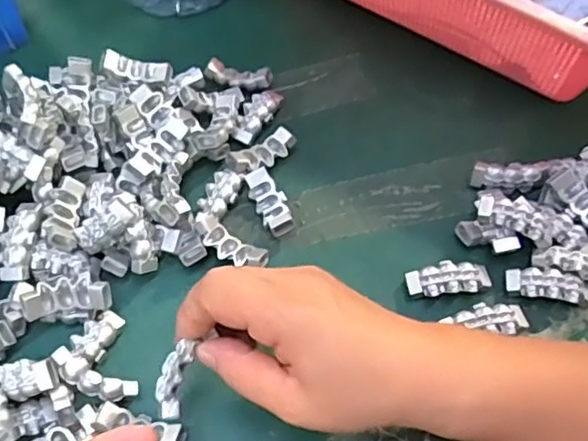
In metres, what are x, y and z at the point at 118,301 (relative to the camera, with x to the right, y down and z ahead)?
(-0.104, 0.049, 0.347)

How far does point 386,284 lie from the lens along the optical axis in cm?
36.2

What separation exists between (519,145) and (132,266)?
0.275 meters

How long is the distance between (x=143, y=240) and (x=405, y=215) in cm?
16.8

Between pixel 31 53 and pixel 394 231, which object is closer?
pixel 394 231

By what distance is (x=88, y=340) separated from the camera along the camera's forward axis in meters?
0.320

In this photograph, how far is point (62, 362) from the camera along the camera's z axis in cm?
29.7

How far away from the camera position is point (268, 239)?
1.231 ft

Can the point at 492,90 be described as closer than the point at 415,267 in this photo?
No

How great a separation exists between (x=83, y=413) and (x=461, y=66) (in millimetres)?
350

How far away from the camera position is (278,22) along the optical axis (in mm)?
476

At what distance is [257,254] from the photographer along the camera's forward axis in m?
0.356

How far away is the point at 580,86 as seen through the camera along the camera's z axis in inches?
16.45

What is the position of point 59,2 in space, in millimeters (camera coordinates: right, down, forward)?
(-193, -179, 486)

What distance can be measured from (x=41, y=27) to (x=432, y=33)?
0.303 metres

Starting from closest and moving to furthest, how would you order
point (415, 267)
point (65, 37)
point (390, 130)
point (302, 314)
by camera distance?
point (302, 314) → point (415, 267) → point (390, 130) → point (65, 37)

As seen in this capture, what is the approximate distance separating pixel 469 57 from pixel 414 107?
0.062 meters

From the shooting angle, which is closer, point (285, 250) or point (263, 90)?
point (285, 250)

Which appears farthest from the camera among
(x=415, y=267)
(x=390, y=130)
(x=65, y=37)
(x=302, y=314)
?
(x=65, y=37)

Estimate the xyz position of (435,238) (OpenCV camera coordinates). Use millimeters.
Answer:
(88, 12, 380)

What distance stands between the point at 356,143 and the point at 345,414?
0.210 meters

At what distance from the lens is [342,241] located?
0.376 meters

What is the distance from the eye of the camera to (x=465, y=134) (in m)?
0.425
